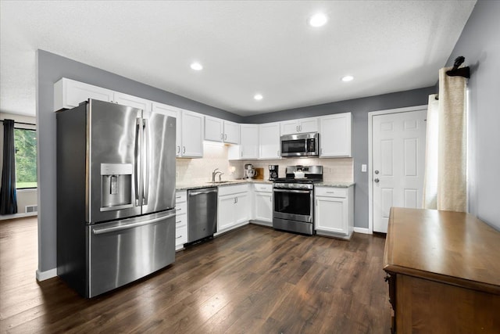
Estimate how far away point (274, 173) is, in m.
5.066
